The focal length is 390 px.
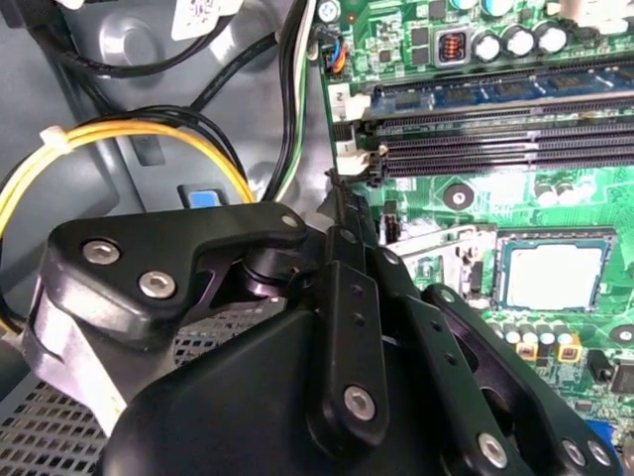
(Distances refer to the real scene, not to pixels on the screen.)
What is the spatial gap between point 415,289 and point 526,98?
0.205 ft

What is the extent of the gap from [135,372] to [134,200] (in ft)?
0.516

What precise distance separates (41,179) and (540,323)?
22.5 centimetres

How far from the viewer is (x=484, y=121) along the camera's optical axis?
5.60 inches

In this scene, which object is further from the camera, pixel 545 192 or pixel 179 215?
pixel 545 192

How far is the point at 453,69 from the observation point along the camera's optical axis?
0.438 feet

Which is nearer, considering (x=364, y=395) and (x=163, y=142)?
(x=364, y=395)

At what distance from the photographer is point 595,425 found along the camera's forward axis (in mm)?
212

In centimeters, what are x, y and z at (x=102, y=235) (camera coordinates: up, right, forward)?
(0.0, -4.2, 7.6)

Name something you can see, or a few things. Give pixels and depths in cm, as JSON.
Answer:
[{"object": "cpu", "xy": [552, 274], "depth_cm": 16.3}]

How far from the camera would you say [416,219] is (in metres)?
0.170

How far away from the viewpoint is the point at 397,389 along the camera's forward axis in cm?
8.1

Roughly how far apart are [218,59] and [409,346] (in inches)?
5.27

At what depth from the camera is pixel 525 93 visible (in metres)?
0.111

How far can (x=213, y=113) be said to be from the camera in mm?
173

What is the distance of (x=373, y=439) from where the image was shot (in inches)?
2.36

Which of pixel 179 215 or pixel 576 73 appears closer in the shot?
pixel 179 215

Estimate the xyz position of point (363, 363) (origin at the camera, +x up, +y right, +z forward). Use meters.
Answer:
(-0.024, 0.009, 0.073)
